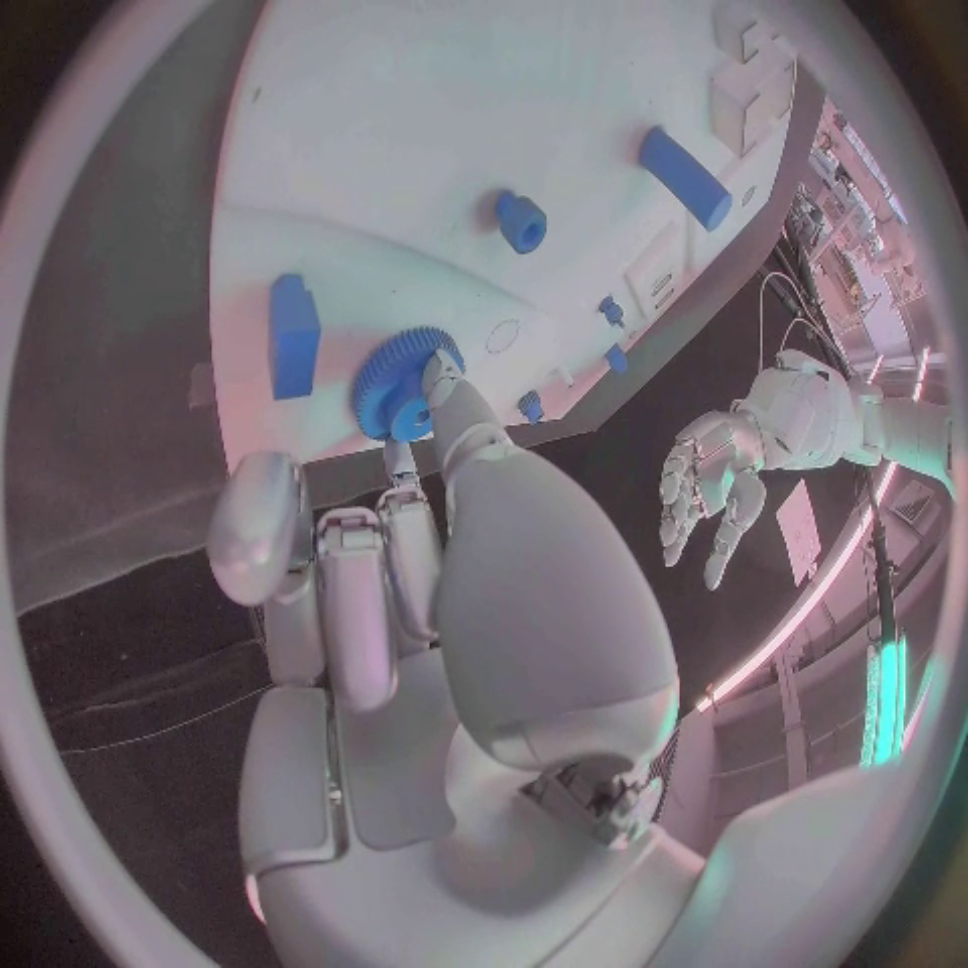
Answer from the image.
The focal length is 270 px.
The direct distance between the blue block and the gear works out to 64 mm.
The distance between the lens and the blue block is 57 mm.
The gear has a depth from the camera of 119 mm.
